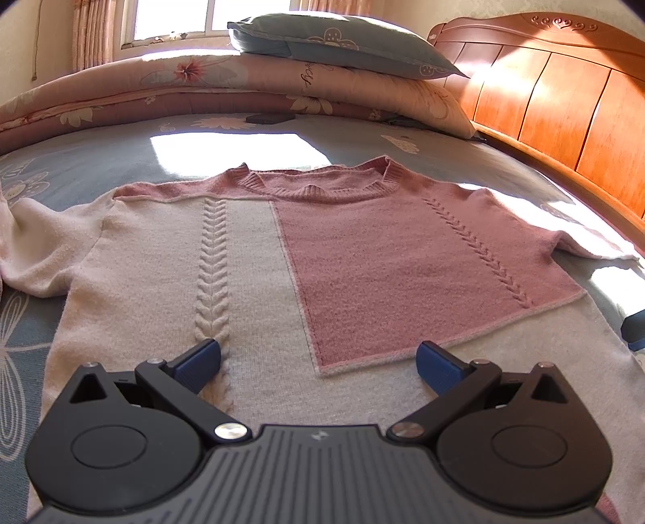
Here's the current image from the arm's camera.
Prompt: please estimate depth for the spot at (298, 233)
Response: 9.7 inches

Prompt: What is the depth value of the bed at pixel (81, 161)?
Response: 14.9 inches

Prompt: Depth reading at the folded floral quilt at pixel (201, 84)?
Response: 26.1 inches

Prompt: In this picture, how far from the camera is the spot at (210, 134)?
Response: 19.6 inches

